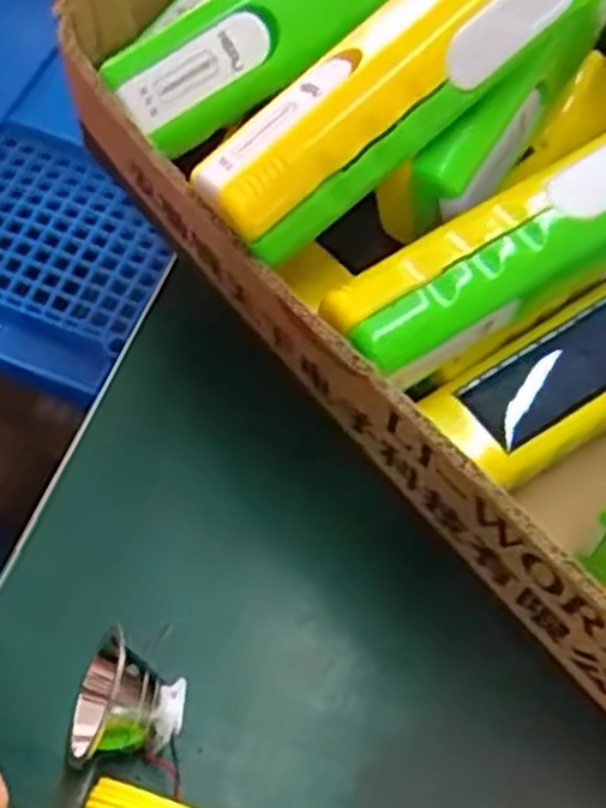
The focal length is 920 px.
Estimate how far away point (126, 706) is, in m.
0.268
